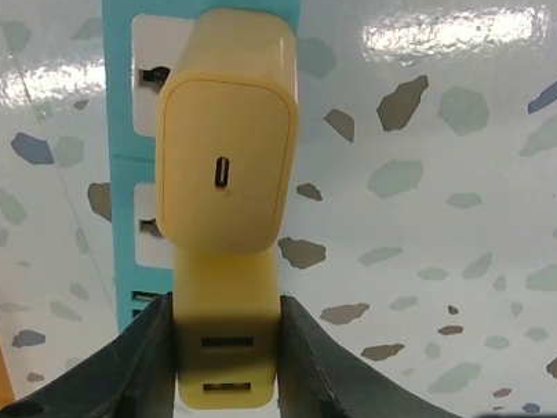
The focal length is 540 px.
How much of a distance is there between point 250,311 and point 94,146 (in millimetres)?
98

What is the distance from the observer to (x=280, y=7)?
0.434 feet

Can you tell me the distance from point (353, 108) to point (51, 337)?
0.17 metres

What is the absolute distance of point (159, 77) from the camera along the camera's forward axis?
146mm

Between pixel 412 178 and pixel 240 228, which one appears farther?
pixel 412 178

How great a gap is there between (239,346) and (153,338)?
0.080 ft

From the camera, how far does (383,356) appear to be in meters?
0.25

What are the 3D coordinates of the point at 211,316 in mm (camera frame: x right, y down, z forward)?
(-16, 25, 124)

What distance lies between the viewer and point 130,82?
0.472 feet

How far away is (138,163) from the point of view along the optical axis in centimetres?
15.7

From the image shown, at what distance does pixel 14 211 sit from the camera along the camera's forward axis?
0.675 feet

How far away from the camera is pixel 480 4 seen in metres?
0.16

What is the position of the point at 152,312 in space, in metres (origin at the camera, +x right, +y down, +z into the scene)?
(-0.029, 0.024, 0.122)

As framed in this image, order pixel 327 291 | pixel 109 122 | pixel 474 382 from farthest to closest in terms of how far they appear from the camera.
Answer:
1. pixel 474 382
2. pixel 327 291
3. pixel 109 122

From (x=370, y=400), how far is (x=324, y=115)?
12.0cm

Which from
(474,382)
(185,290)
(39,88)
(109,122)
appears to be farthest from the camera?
(474,382)

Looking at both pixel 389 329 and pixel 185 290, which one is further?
pixel 389 329

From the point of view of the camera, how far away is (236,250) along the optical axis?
120mm

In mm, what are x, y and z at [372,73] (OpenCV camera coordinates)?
(29, -42, 175)

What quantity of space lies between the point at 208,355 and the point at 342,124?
0.353ft

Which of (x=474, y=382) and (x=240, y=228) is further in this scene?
(x=474, y=382)

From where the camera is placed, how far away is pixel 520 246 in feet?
0.70

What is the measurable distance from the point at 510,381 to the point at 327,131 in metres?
0.16
